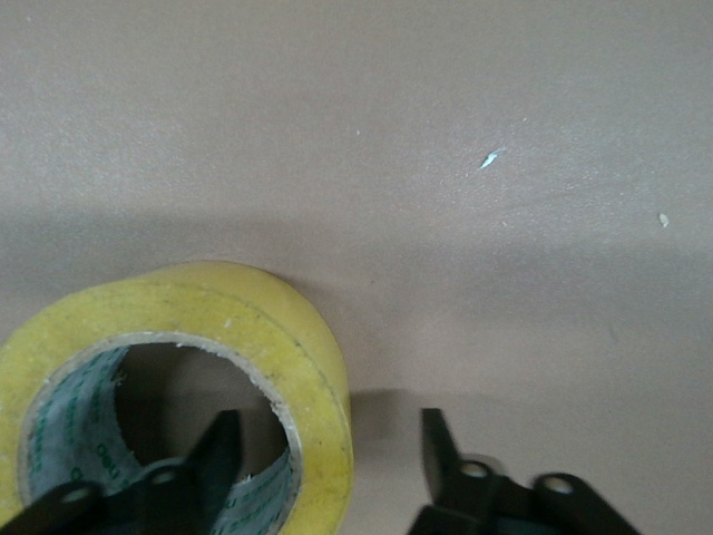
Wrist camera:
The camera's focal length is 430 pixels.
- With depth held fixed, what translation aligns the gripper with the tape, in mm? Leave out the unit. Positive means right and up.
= (-24, +55)
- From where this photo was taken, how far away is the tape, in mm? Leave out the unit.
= 111
